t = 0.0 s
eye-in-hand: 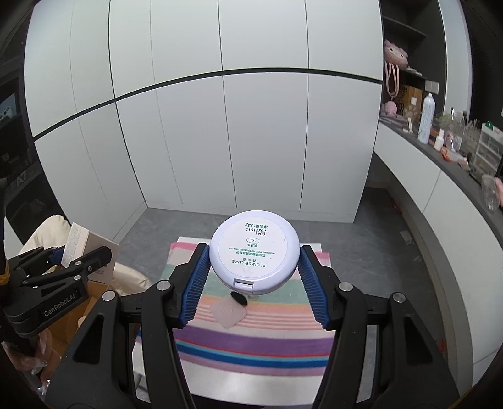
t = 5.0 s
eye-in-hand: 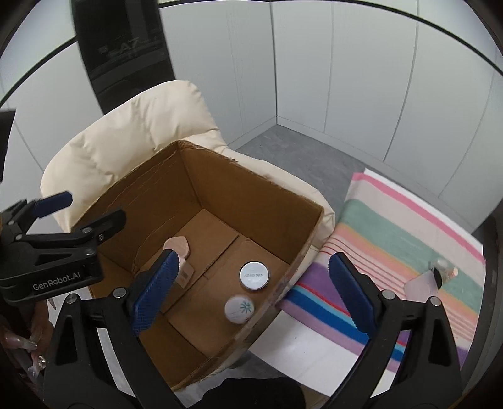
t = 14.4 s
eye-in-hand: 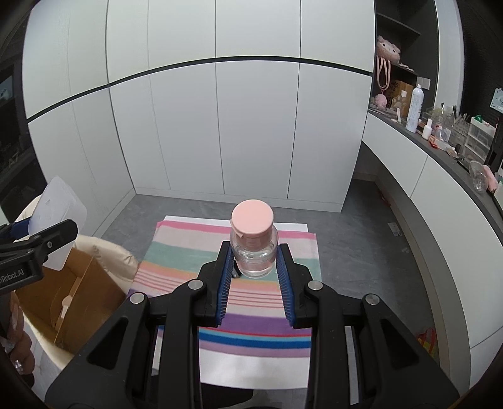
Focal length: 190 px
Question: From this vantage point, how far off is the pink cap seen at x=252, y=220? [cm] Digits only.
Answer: 9

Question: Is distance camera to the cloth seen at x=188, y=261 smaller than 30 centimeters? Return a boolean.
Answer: false

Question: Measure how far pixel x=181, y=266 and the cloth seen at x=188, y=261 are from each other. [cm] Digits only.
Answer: 3

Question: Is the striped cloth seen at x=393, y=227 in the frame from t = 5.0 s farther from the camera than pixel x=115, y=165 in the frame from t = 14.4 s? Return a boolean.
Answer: false

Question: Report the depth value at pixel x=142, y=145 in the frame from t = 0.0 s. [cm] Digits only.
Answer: 127

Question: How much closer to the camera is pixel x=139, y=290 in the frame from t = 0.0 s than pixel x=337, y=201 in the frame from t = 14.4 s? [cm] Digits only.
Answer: 85

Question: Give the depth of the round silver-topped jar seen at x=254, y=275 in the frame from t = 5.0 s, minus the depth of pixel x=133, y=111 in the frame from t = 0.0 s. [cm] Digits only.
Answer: -79

